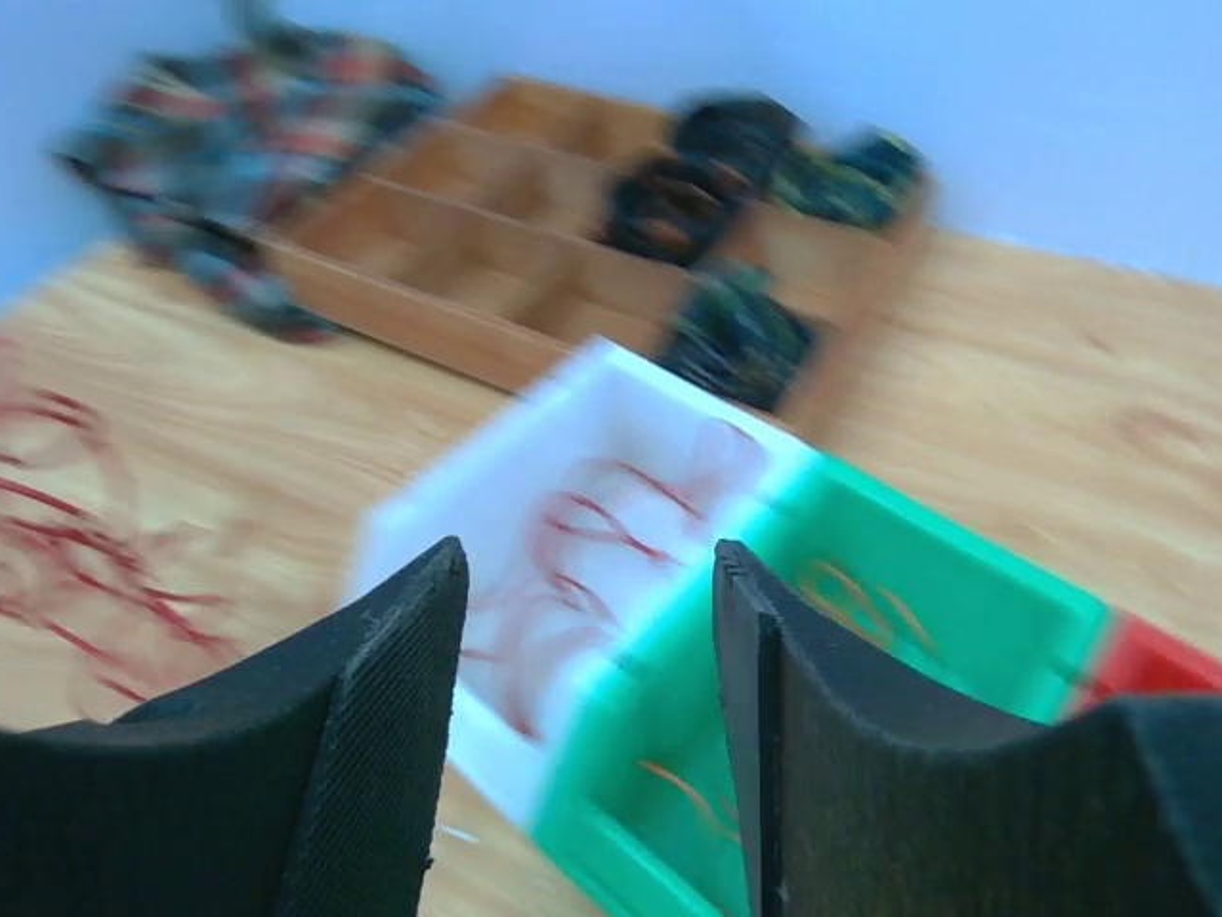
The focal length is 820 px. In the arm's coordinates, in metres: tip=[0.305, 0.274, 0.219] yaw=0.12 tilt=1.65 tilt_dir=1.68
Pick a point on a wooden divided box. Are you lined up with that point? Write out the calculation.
Wooden divided box: pixel (449, 256)
Spot straight below the gripper: (639, 871)
Offset right in the picture: about -0.117 m
Offset up in the picture: about 0.371 m
Picture right, in the arm's axes = (cos(yaw), sin(yaw)) = (cos(0.12), sin(0.12)) = (0.993, 0.120)
Picture up, in the arm's axes = (-sin(yaw), cos(yaw)) = (-0.120, 0.993)
Move = offset right * picture right + offset up * picture up = -0.117 * (0.993, 0.120) + 0.371 * (-0.120, 0.993) = (-0.161, 0.354) m
Goal = tip + move = (0.305, 0.274) + (-0.161, 0.354) = (0.144, 0.628) m
Distance to move = sqrt((-0.161)^2 + 0.354^2) = 0.389 m
Lined up (within 0.02 m)? 0.389 >= 0.02, so no
